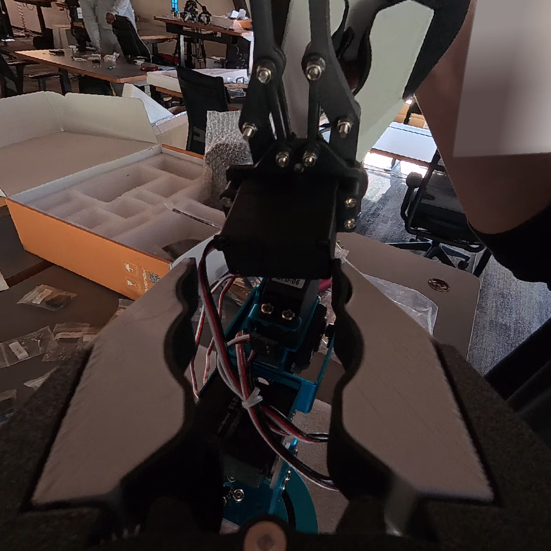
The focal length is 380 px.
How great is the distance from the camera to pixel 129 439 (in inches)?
2.66

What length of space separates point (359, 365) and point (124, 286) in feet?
1.583

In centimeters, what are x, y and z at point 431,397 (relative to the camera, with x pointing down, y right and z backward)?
(2.6, 3.2, -7.7)

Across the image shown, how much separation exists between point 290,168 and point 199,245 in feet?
1.135

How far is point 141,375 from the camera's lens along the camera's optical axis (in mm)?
82

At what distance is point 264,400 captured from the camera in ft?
0.576

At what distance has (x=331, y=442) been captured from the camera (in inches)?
2.91

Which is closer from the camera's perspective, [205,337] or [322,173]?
[322,173]

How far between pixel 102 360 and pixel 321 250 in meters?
0.077

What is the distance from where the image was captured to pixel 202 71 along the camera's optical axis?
10.675ft

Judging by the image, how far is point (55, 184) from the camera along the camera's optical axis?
1.963ft

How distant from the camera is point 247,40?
4363 millimetres

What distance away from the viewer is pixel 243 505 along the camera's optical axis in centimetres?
18.0

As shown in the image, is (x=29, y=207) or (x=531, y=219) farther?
(x=29, y=207)

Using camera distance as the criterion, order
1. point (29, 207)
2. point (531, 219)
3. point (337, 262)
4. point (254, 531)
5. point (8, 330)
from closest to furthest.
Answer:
point (254, 531), point (337, 262), point (531, 219), point (8, 330), point (29, 207)

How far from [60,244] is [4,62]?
3389 mm

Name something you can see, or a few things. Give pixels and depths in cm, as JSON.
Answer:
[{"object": "open orange-and-white box", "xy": [92, 236], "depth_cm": 49.0}, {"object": "black servo", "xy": [279, 226], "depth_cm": 13.6}]

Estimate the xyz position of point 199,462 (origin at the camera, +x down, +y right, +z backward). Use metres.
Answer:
(0.039, -0.016, -0.077)
